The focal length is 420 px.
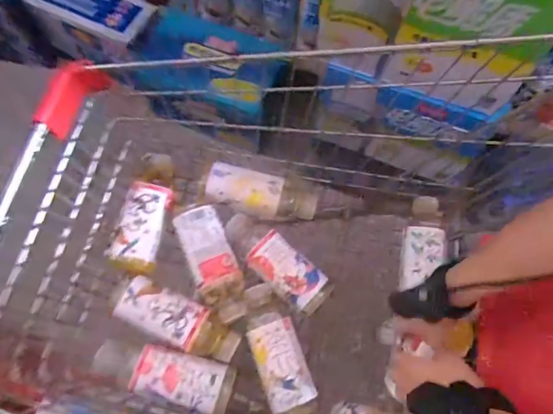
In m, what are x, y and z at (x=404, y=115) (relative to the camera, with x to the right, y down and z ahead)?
(0.174, -0.125, 0.570)

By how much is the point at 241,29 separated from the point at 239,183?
0.642 m

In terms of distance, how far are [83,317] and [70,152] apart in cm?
23.8

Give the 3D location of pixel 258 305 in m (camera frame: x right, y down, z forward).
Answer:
(-0.026, 0.140, 0.606)

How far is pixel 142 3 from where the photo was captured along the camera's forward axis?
1087mm

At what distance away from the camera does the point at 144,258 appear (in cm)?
60.4

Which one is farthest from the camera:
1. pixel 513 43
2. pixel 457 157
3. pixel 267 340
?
pixel 457 157

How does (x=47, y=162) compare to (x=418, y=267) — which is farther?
(x=418, y=267)

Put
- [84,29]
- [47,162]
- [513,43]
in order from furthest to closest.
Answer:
[84,29], [47,162], [513,43]

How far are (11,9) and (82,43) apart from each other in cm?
16.5

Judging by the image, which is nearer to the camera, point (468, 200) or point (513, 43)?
point (513, 43)

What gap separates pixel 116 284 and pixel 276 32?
0.764 m

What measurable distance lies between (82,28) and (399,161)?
0.887m

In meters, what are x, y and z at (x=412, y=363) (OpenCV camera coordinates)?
(0.145, 0.167, 0.444)

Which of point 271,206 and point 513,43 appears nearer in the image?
point 513,43

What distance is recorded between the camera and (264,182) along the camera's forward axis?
653 mm

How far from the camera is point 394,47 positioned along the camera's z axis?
0.404 metres

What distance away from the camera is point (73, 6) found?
107.7 centimetres

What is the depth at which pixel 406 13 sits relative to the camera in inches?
22.94

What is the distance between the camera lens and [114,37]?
108.6 cm

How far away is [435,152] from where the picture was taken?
2.065 feet

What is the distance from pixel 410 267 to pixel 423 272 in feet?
0.066

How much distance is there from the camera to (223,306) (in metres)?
0.598
